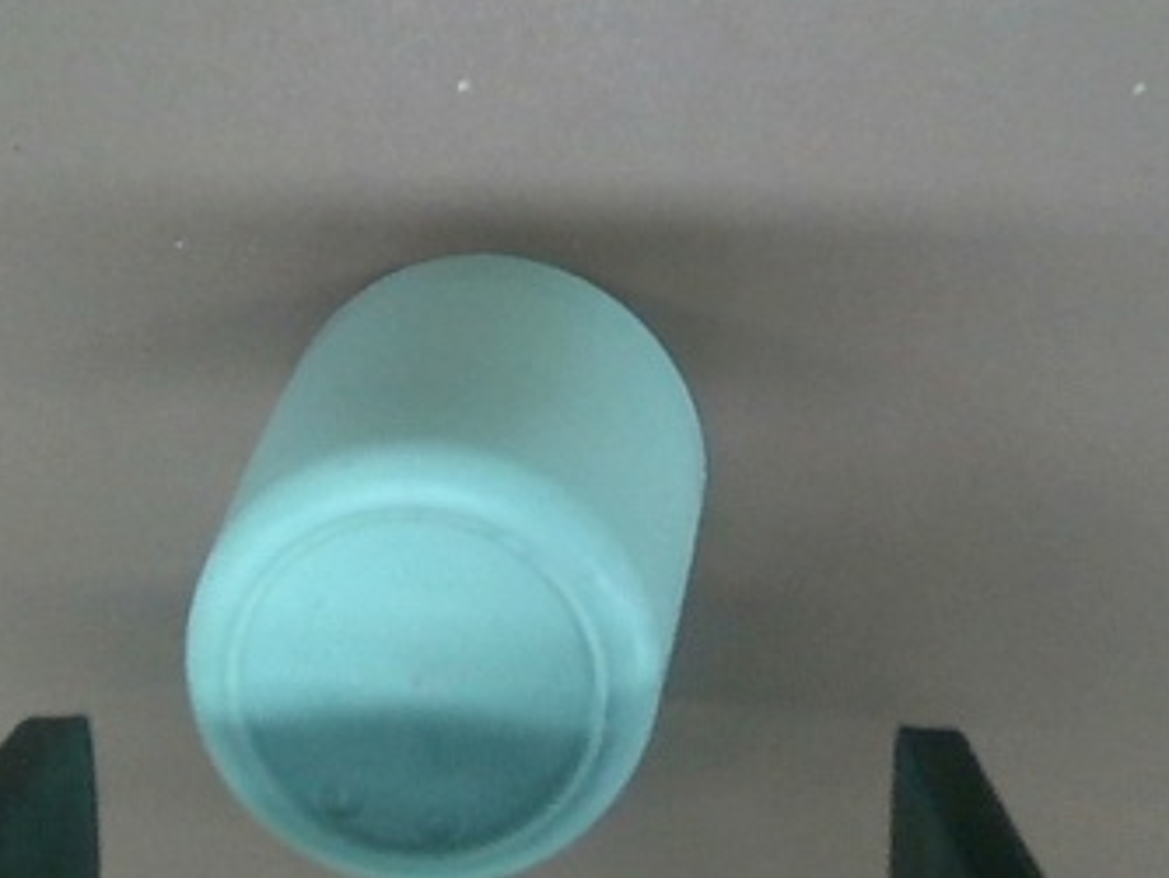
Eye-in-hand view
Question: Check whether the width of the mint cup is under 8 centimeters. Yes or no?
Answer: Yes.

